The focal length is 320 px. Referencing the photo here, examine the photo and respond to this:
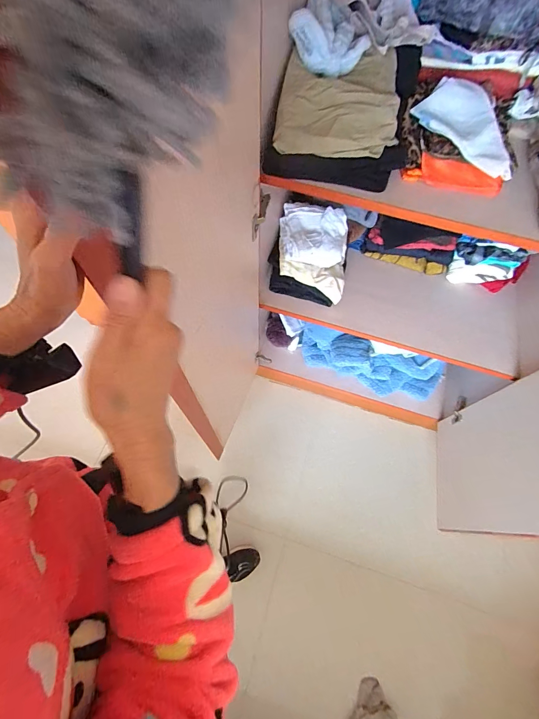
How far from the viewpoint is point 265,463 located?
152.2 centimetres

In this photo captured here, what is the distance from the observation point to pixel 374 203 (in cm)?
61.5

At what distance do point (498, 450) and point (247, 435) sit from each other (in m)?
0.987

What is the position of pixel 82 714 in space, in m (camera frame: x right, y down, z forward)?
(-0.127, 0.241, 0.220)

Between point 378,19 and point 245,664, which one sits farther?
point 245,664

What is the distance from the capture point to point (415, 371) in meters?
1.315

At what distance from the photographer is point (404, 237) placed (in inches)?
40.51

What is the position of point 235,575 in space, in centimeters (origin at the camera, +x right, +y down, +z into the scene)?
(-12.3, 79.1, 118.5)

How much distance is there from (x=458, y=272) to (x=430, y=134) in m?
0.565

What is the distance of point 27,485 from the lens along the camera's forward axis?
0.268 meters

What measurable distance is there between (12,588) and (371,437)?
143.4cm

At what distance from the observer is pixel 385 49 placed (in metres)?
0.648

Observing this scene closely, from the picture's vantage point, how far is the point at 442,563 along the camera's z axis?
122.5 centimetres

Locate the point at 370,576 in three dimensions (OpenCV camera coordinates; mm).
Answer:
(394, 852, 1272)

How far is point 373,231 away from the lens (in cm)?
108.4

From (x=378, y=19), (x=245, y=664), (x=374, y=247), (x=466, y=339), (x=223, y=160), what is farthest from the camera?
(x=245, y=664)

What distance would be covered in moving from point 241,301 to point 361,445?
89.1cm

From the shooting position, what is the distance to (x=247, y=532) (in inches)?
55.31

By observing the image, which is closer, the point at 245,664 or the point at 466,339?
the point at 466,339

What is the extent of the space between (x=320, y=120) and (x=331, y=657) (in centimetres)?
162.0

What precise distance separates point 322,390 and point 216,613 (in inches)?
49.72

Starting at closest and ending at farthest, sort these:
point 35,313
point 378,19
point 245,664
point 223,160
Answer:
point 35,313
point 223,160
point 378,19
point 245,664
